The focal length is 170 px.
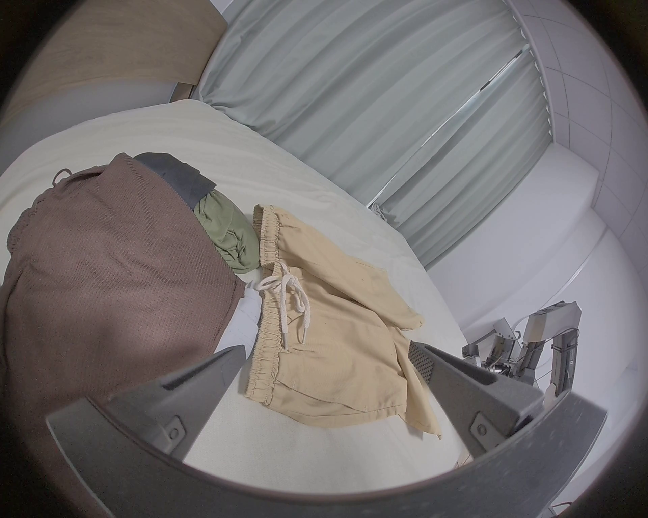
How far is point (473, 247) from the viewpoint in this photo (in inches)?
67.49

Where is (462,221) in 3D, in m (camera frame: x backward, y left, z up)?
(-1.601, -1.527, 0.418)

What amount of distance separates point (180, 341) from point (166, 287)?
48 mm

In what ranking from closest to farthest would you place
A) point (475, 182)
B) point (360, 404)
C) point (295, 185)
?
point (360, 404) < point (295, 185) < point (475, 182)

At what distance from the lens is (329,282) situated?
0.902 ft

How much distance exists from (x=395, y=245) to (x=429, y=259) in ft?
4.045

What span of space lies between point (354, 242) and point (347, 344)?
392 millimetres

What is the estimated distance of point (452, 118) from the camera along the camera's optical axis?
0.884m

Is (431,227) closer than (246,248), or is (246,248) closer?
(246,248)

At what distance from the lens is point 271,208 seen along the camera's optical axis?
0.989 ft

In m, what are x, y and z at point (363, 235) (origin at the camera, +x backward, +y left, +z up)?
(-0.738, -0.171, 0.103)

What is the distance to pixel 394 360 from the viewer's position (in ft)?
0.944

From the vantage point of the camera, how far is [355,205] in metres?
1.091

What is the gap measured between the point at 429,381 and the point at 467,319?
2.502m

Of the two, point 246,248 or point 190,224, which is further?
point 246,248

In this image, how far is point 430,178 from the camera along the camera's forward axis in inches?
47.75

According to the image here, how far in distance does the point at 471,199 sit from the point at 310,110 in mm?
1697

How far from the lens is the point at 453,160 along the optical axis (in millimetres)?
1092

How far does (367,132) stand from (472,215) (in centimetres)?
152.5

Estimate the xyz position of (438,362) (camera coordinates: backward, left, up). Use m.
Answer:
(-0.065, -0.054, -0.048)

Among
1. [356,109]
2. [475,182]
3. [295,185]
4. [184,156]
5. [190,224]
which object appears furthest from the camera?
[475,182]

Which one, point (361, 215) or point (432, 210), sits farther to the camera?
point (432, 210)

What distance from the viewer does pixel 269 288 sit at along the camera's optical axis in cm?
23.2
